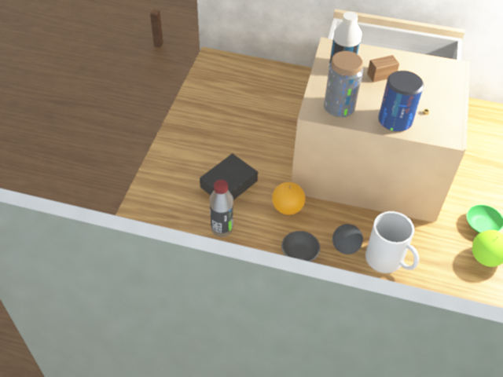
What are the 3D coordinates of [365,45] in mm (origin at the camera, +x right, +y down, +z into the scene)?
(273, -340, 1506)

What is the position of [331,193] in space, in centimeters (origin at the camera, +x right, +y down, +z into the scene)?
(18.9, 1.2, 149.7)

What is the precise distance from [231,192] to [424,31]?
63.8 centimetres

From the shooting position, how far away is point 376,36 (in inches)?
64.01

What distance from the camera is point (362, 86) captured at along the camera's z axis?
4.639 feet

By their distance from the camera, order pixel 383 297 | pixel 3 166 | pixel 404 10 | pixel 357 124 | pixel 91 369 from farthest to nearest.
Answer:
pixel 3 166 > pixel 404 10 > pixel 357 124 > pixel 91 369 > pixel 383 297

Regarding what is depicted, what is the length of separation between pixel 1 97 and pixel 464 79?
225.9cm

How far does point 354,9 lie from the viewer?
5.450 ft

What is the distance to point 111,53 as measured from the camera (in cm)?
318.5

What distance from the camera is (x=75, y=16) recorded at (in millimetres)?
3375

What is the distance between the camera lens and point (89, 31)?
329.6cm

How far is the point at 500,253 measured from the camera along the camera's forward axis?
1.357 meters

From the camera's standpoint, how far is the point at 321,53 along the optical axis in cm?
148.5

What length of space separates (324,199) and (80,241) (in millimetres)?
791

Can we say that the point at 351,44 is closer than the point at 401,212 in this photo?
Yes

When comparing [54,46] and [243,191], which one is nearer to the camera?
[243,191]

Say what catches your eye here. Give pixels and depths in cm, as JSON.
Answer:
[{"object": "ball", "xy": [347, 239], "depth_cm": 137.4}, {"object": "block", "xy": [382, 67], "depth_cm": 139.4}]

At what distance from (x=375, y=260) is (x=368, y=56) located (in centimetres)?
48.0
